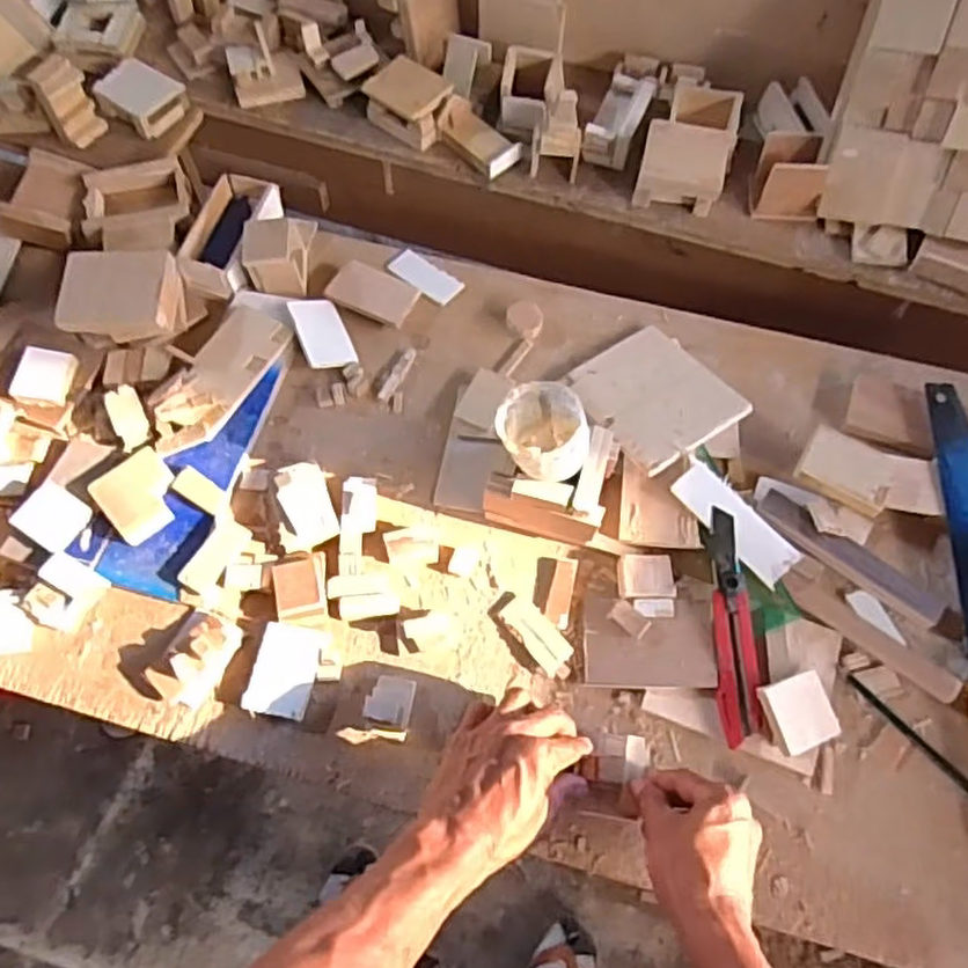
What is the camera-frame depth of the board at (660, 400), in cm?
72.6
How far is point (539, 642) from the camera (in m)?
0.650
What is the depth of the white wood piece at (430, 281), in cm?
81.2
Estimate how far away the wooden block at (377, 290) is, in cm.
79.0
